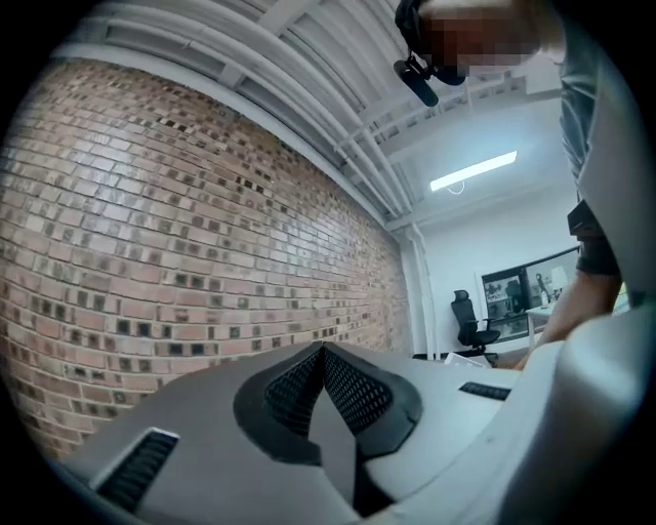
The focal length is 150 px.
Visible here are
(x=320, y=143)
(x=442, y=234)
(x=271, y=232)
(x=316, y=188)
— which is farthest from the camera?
(x=442, y=234)

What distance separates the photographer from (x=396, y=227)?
2.51m

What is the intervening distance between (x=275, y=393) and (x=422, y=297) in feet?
9.81

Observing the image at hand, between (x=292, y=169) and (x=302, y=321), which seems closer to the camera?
(x=302, y=321)

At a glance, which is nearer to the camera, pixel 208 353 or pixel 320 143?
pixel 208 353

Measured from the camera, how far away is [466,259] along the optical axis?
218.6 centimetres

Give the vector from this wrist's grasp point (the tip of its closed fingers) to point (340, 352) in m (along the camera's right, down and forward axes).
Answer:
(0.001, 0.005, -0.020)

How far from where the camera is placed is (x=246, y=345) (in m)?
0.55

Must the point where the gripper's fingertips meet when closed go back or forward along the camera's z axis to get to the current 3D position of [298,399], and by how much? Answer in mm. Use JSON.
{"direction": "back", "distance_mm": 38}

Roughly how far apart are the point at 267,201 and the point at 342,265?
739 mm

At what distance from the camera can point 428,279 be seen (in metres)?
2.44

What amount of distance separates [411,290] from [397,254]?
78.4cm

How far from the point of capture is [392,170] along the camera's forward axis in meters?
1.56

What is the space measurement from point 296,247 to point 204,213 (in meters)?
0.51

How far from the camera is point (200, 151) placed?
1.762ft

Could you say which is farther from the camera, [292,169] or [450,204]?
[450,204]

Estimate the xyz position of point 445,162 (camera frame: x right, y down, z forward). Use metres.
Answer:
(1.727, -1.441, 1.716)

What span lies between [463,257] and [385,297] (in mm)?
1795

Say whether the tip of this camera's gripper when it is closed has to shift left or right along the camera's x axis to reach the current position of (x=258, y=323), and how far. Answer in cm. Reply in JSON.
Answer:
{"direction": "left", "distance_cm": 30.9}

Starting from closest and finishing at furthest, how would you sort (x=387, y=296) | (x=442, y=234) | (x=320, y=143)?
(x=320, y=143) → (x=387, y=296) → (x=442, y=234)

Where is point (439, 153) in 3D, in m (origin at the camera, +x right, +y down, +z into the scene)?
(1.539, -1.482, 1.601)

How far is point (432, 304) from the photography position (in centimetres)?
231.9

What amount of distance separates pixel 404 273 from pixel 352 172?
2.21 metres

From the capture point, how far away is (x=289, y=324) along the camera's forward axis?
2.431 ft

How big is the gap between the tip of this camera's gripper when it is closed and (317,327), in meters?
0.84

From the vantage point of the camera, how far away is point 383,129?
1141mm

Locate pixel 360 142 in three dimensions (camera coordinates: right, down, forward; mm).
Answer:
(343, -1239, 1365)
